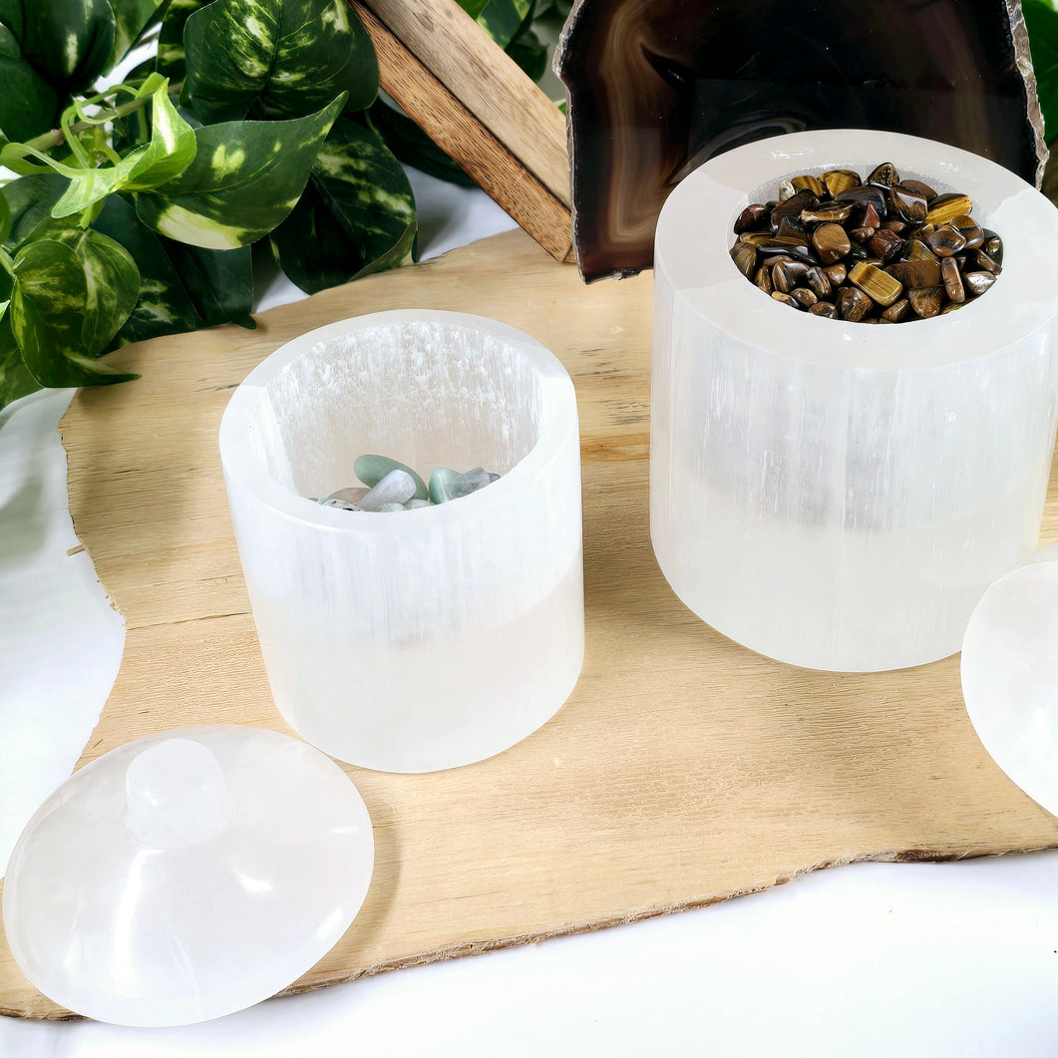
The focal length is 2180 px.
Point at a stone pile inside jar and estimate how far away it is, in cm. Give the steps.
Pixel: (866, 248)
Edges: (737, 237), (1002, 257)
Size in the image = sqrt((1002 - 737)^2 + (257 - 237)^2) = 266 px
Physical size ≈ 6.3 cm
Distance from the camera = focal length * physical size / size in the image = 2180 * 6.3 / 266 = 51.6 cm
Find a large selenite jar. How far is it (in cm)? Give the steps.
Pixel: (852, 420)
Edges: (810, 667), (893, 136)
Size in the image = sqrt((893 - 810)^2 + (667 - 136)^2) = 537 px
Physical size ≈ 12.7 cm
Distance from the camera = focal length * physical size / size in the image = 2180 * 12.7 / 537 = 51.6 cm
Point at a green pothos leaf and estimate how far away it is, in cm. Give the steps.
Pixel: (276, 42)
Edges: (181, 95), (346, 3)
Size in the image = sqrt((346 - 181)^2 + (95 - 3)^2) = 189 px
Physical size ≈ 5.0 cm
Distance from the camera = focal length * physical size / size in the image = 2180 * 5.0 / 189 = 57.7 cm
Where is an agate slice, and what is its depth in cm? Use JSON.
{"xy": [788, 15], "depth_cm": 58.0}
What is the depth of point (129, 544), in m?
0.56
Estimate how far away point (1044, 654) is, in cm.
49.0
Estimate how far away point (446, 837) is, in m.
0.50
